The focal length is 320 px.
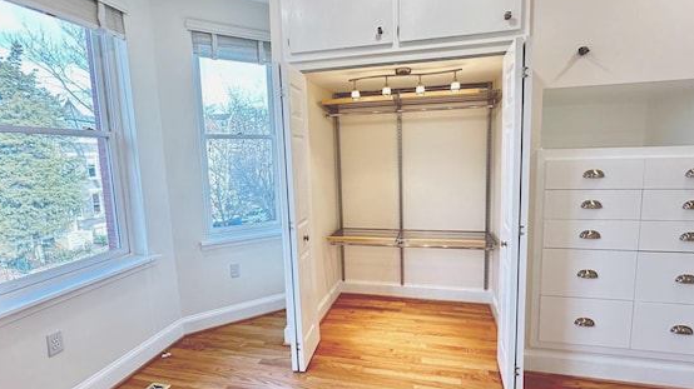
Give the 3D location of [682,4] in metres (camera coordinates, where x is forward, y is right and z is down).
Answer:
(1.54, 1.71, -0.97)

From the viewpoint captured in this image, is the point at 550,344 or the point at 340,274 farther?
the point at 340,274

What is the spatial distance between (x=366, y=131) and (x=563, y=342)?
2.21 metres

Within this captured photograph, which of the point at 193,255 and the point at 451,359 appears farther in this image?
the point at 193,255

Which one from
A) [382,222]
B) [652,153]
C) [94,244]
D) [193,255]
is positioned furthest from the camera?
[382,222]

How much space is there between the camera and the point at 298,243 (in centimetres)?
203

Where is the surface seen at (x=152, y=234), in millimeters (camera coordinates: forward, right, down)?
(2398, -1405, 290)

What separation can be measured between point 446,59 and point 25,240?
249 cm

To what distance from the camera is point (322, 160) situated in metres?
2.83

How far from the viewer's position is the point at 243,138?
2.77 metres

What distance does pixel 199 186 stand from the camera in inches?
103

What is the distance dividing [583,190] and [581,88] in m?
0.58

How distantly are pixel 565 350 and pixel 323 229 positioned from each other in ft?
6.36

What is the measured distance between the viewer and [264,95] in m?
2.82

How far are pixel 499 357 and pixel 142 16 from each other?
3355mm

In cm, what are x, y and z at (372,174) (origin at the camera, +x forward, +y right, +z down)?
(309, 26, -19)

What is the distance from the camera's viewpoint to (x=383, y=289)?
126 inches

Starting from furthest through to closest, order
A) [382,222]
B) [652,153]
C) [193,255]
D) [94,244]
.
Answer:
[382,222]
[193,255]
[94,244]
[652,153]

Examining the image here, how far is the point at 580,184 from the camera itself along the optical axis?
5.89 ft

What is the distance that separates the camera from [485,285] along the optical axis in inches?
116

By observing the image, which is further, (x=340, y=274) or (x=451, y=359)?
(x=340, y=274)

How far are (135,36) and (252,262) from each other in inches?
74.0

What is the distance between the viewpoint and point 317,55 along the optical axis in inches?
76.3
